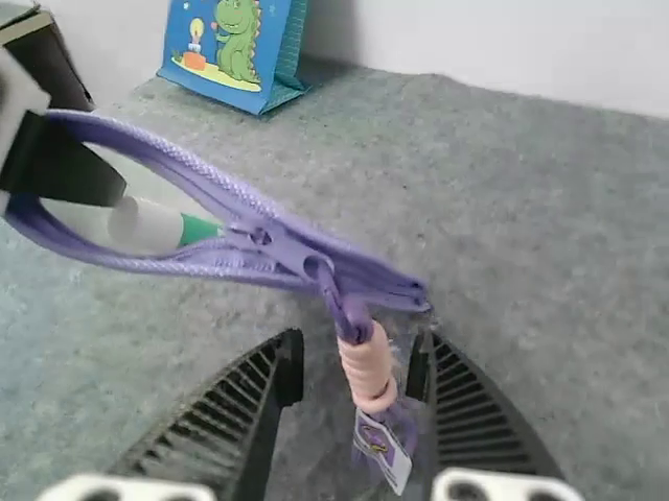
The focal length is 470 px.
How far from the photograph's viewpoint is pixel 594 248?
0.319 metres

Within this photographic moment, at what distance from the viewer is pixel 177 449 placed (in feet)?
0.270

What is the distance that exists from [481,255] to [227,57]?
0.388 meters

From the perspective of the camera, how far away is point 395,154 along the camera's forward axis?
1.421 feet

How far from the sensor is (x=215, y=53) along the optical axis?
558 mm

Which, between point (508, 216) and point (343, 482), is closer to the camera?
point (343, 482)

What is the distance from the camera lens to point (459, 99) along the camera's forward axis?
0.485 metres

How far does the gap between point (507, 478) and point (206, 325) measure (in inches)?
10.92

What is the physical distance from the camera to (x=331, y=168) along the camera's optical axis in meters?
0.432

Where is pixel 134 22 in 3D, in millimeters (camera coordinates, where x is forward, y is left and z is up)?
(890, 396, 431)

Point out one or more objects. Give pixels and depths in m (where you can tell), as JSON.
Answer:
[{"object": "slider", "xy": [304, 257]}, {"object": "blue box", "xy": [235, 53], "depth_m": 0.537}, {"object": "pouch", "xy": [208, 251]}]

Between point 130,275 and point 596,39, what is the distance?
1.445 feet

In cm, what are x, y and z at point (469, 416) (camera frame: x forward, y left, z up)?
(9.3, -2.5, -3.3)

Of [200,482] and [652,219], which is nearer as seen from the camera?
[200,482]

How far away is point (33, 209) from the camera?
15.6cm

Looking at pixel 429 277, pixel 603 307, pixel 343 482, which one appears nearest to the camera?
pixel 343 482

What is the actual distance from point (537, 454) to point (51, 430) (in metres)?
0.302

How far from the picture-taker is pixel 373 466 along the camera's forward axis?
24.0 cm
